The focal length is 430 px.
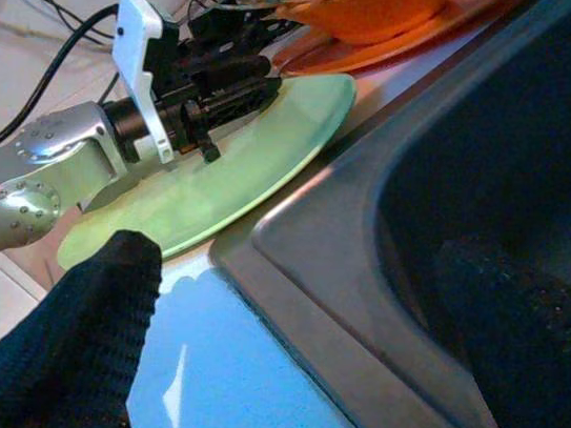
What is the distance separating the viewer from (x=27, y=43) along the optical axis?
0.67 m

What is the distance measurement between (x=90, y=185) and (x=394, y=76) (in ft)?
0.75

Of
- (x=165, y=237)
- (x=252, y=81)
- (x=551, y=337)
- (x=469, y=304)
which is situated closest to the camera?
(x=551, y=337)

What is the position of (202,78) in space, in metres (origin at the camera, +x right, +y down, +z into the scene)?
(-0.062, -0.101, 0.316)

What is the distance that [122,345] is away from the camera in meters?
0.07

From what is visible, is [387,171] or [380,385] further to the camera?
[387,171]

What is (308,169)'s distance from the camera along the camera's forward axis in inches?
10.10

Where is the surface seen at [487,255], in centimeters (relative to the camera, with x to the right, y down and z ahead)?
(4.0, 0.8, 8.5)

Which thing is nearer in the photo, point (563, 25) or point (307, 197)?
point (307, 197)

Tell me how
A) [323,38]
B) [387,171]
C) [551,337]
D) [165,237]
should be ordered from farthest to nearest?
[323,38], [165,237], [387,171], [551,337]

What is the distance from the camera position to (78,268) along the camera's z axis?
0.08 metres

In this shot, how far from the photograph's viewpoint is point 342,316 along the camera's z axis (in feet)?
0.53

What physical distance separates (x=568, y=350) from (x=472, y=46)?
272 mm

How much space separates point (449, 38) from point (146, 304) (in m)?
0.30

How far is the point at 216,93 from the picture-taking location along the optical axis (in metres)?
0.32

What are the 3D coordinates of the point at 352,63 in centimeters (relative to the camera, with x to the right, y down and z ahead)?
(5.3, -11.8, 33.8)

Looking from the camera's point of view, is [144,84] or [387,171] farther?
[144,84]

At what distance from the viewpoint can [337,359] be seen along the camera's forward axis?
147 millimetres

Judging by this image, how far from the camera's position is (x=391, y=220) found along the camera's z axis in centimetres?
21.7

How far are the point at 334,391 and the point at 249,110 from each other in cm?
25.1

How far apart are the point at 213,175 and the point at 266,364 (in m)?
0.18

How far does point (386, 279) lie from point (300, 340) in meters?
0.04

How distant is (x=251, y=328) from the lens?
0.601 ft
